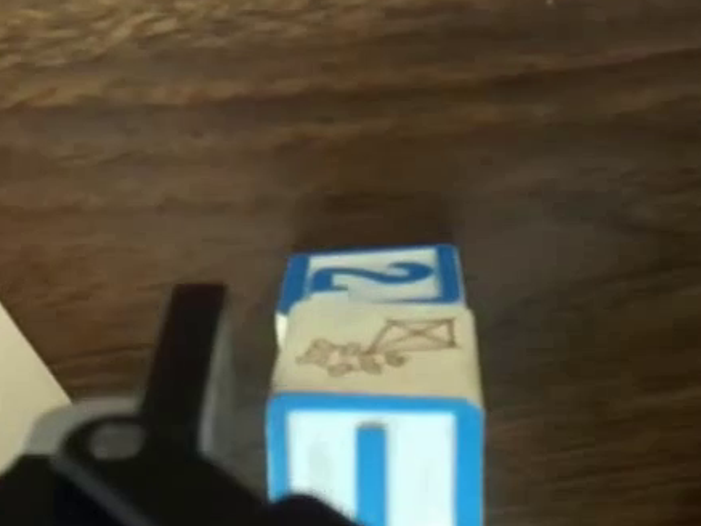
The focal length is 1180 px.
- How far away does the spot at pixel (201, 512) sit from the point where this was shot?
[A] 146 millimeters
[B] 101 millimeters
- B
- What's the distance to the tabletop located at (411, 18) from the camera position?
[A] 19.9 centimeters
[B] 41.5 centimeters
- A
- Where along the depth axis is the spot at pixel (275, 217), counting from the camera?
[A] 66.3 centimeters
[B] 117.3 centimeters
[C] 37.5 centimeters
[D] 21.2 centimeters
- D
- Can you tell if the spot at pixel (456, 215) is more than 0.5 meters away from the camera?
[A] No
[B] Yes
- A
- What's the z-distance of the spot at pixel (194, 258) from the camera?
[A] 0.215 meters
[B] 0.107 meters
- A
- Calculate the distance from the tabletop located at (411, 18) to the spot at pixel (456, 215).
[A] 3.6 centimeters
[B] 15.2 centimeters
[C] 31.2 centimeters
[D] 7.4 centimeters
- A
